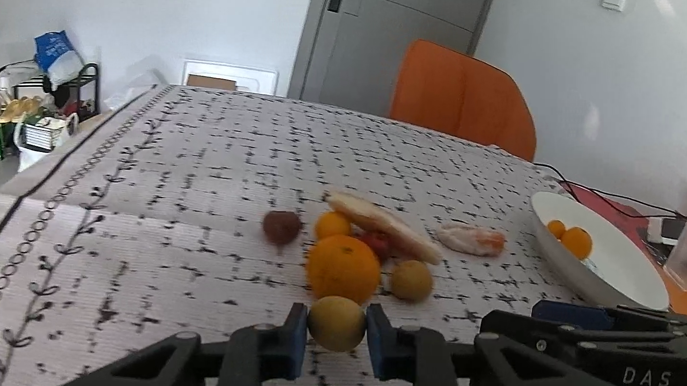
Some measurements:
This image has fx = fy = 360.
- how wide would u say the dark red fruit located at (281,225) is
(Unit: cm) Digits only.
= 2.5
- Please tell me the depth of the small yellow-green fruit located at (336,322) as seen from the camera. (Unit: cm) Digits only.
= 13.2
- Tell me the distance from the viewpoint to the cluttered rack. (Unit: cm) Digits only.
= 115.8
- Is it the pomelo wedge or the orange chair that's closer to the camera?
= pomelo wedge
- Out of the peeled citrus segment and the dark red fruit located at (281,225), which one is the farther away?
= peeled citrus segment
